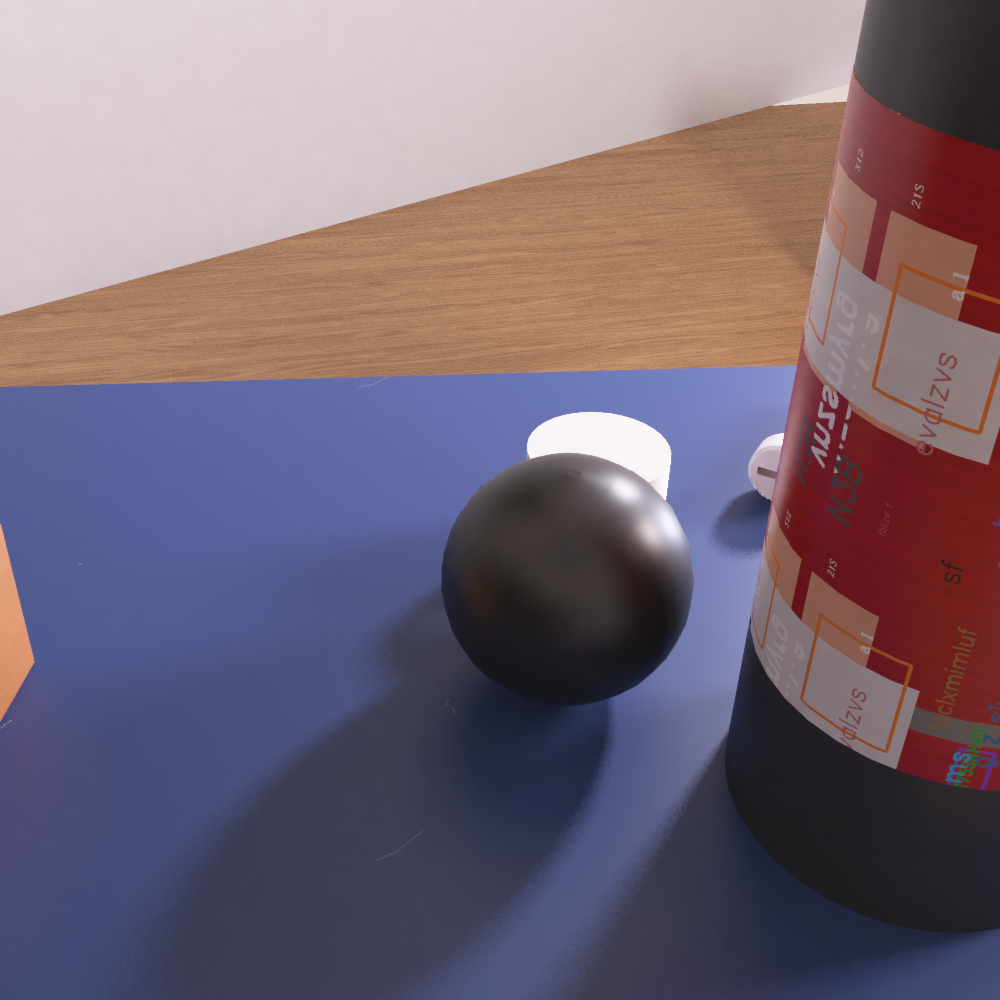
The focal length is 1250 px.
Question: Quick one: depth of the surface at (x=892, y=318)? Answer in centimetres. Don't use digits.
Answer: nineteen centimetres

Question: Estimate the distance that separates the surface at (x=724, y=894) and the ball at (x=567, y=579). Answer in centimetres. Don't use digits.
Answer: seven centimetres

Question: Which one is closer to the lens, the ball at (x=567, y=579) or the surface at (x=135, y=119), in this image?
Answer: the ball at (x=567, y=579)

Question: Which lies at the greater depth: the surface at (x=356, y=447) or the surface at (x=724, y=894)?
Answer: the surface at (x=356, y=447)

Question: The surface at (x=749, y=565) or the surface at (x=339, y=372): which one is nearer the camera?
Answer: the surface at (x=749, y=565)

